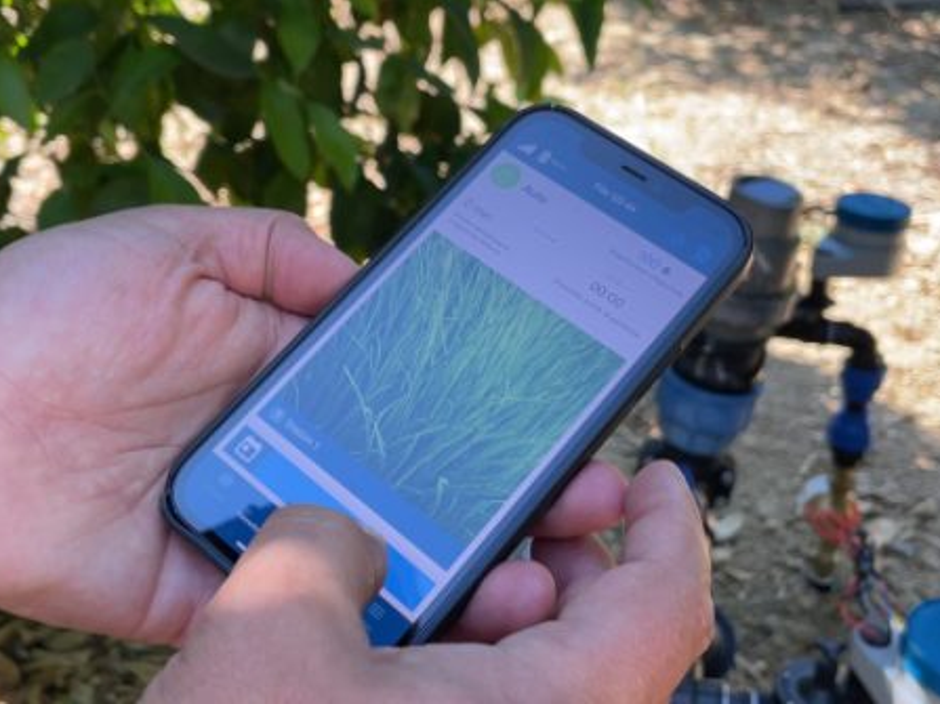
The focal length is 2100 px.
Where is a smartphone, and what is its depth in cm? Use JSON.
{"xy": [472, 364], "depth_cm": 55.3}
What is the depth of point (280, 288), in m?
0.573
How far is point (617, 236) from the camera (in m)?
0.558
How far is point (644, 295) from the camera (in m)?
0.547
